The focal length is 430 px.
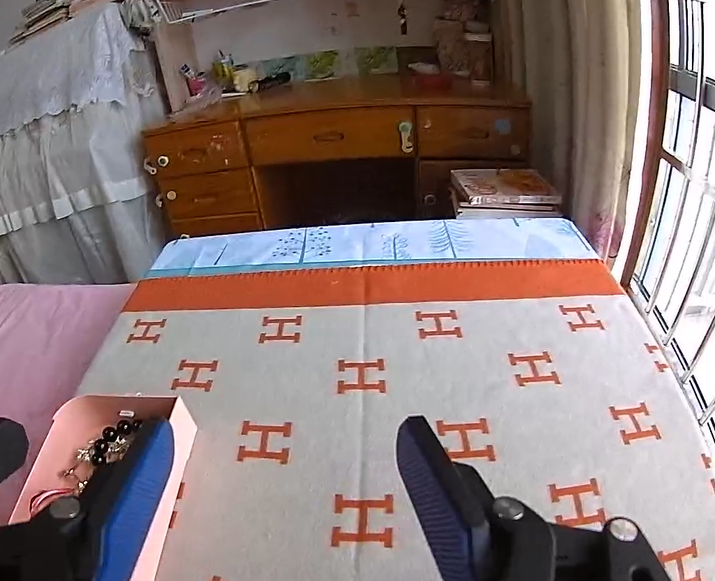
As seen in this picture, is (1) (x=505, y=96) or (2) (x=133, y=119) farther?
(2) (x=133, y=119)

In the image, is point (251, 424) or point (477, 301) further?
point (477, 301)

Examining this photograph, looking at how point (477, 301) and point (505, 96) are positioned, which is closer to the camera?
point (477, 301)

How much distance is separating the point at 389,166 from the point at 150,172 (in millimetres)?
780

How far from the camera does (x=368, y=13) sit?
1.38m

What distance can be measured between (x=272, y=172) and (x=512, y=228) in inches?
37.00

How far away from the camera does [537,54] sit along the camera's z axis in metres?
0.99

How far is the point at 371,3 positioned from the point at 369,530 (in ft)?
5.41

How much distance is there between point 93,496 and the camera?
6.6 cm

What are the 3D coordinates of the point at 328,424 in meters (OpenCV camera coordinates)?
(-0.024, 0.117, 0.363)

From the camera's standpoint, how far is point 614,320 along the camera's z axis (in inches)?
17.24

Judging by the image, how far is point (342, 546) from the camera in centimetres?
27.1

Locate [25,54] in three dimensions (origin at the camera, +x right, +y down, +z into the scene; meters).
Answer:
(-1.215, -0.950, 1.081)

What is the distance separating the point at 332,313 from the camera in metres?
0.48

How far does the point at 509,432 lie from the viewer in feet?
1.12

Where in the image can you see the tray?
(172, 501)

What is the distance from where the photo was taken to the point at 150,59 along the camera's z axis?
4.097 ft

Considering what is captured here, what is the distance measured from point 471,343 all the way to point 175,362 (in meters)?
0.32
